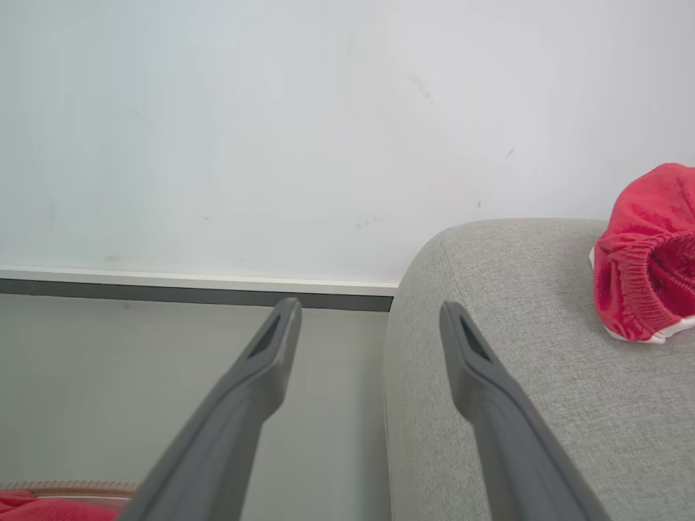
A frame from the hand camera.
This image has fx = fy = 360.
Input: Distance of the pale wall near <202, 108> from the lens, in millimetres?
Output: 558 mm
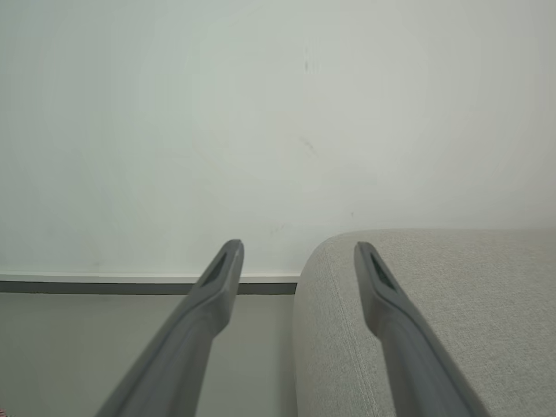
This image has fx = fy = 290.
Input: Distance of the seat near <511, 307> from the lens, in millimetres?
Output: 266 mm
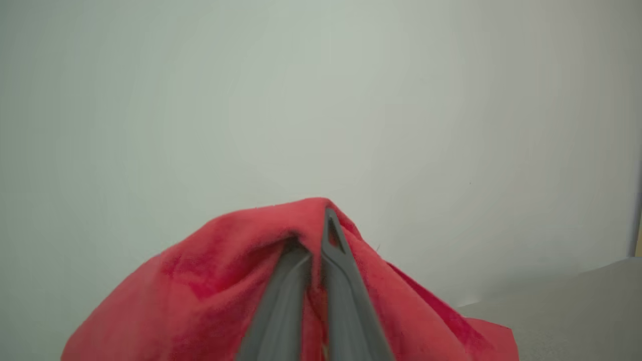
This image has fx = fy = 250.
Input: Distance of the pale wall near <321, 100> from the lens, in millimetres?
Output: 585 mm
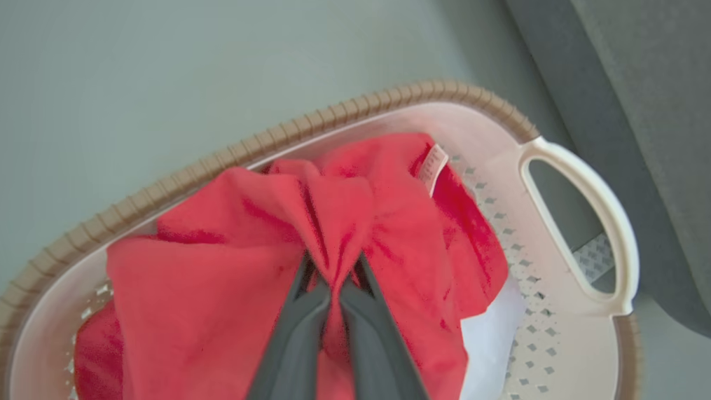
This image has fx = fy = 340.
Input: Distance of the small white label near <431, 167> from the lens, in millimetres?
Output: 212 mm
